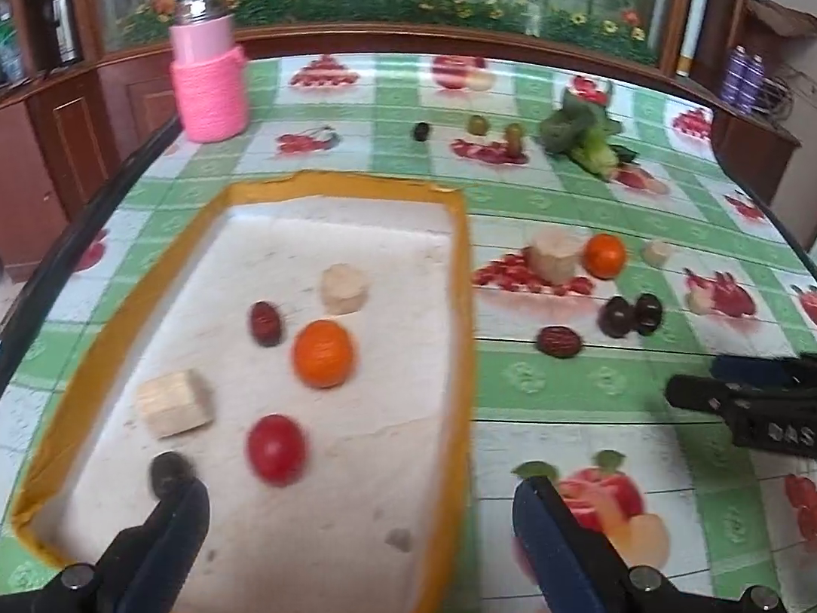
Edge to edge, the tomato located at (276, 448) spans 1.1 inches.
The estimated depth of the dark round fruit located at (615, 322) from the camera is 10.7 inches.
